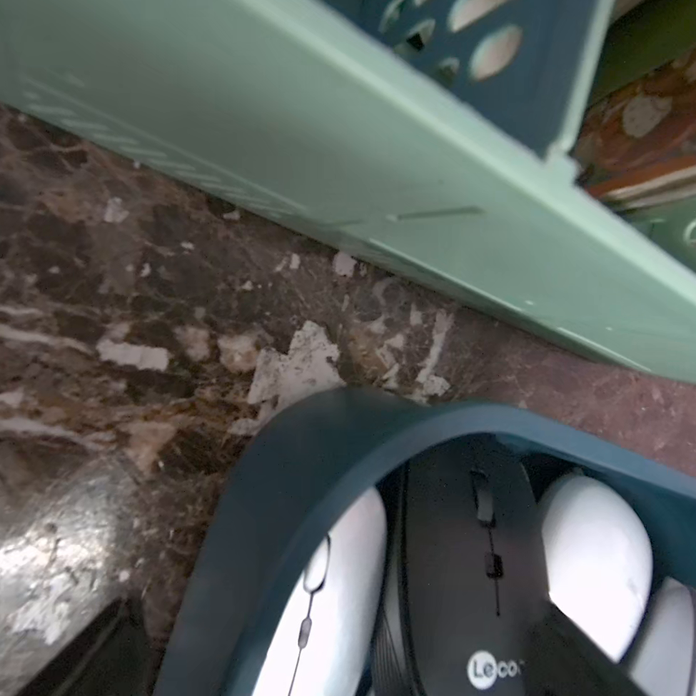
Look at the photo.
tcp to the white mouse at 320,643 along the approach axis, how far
roughly 2.7 cm
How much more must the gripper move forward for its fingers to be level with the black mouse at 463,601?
roughly 3.6 cm
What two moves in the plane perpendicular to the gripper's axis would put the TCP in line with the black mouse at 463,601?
4.0 cm to the right, 4.0 cm down
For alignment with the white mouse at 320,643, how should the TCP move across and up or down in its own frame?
0.3 cm to the left, 4.6 cm down
